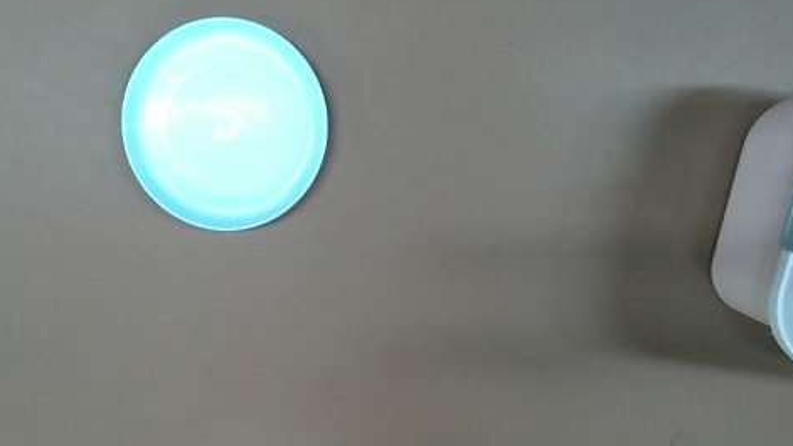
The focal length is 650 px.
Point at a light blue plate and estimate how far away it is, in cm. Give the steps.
Location: (224, 111)
Opposite edges: (224, 17), (224, 229)
Apparent size = 229 - 17 = 212 px
Actual size ≈ 18.5 cm
Depth = focal length * actual size / apparent size = 650 * 18.5 / 212 = 56.7 cm
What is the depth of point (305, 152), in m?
0.594
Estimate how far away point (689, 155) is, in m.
0.598
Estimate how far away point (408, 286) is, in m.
0.629
